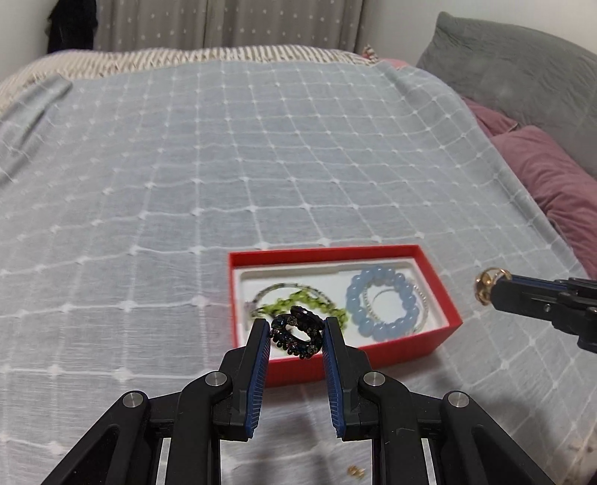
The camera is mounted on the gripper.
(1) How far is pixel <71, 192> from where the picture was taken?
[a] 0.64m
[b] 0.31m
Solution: b
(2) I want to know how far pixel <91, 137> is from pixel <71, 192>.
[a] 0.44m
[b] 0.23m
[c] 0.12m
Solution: b
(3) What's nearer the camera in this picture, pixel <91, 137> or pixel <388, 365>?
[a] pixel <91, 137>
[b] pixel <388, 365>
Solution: b
